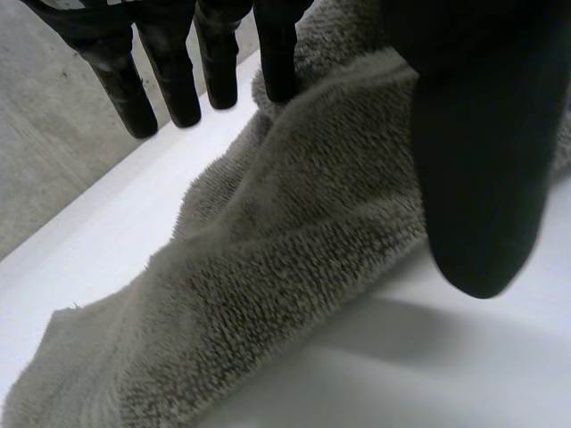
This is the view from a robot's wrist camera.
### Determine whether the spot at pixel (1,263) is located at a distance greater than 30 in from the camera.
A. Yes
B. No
B. No

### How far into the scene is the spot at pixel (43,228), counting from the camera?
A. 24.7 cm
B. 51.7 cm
B. 51.7 cm

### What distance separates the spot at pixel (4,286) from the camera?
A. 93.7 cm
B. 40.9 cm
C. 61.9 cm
B. 40.9 cm

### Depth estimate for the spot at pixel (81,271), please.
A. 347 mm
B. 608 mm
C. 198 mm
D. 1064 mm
A. 347 mm

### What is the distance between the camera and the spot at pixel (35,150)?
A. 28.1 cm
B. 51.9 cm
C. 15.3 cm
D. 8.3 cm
B. 51.9 cm

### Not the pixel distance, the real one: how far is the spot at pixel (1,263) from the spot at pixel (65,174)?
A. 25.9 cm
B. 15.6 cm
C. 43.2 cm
B. 15.6 cm

